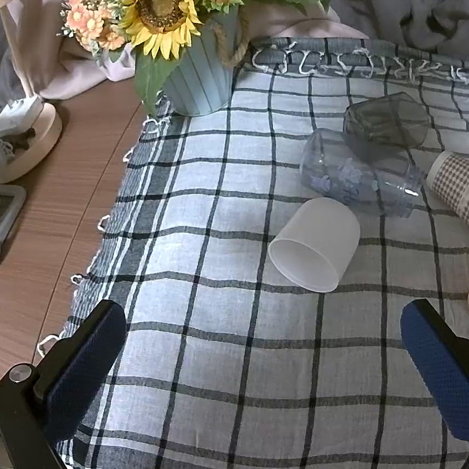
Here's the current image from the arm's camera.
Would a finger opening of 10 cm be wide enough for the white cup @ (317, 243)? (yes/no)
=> Yes
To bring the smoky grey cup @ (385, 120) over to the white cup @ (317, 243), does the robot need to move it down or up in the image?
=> Down
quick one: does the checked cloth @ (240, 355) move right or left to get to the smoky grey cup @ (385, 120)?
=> Right
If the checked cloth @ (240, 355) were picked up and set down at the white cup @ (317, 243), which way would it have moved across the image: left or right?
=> Right
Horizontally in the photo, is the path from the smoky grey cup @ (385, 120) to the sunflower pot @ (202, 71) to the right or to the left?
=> Left
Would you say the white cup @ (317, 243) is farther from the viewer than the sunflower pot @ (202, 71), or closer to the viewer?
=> Closer
